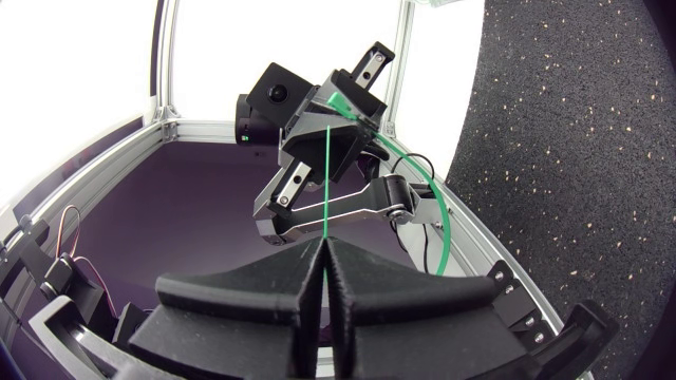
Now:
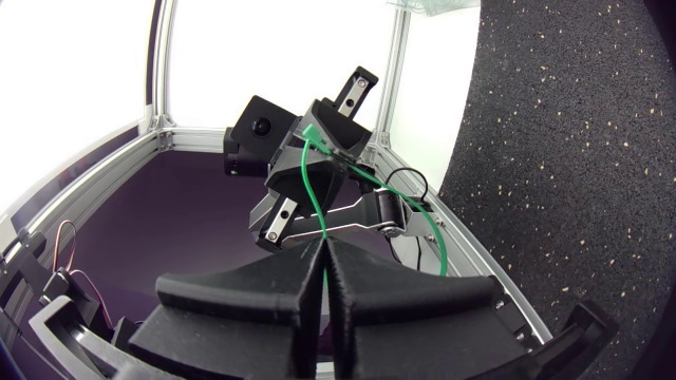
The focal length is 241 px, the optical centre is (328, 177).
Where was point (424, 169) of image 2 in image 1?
[429, 156]
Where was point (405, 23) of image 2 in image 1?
[409, 13]
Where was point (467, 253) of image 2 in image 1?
[475, 239]
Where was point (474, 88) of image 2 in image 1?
[480, 76]
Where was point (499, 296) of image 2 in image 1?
[508, 280]
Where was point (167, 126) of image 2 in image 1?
[171, 117]
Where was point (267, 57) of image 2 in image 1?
[272, 47]
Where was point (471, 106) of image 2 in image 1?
[477, 93]
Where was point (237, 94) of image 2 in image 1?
[242, 84]
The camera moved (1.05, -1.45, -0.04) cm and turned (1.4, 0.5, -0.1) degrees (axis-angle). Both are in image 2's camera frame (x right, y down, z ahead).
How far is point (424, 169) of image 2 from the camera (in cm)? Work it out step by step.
In image 1: (429, 156)
Lens distortion: too large to triangulate
Depth by eye: about 54.7 cm
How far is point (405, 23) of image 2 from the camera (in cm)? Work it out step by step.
In image 1: (409, 13)
Lens distortion: too large to triangulate
Depth by eye: about 61.1 cm
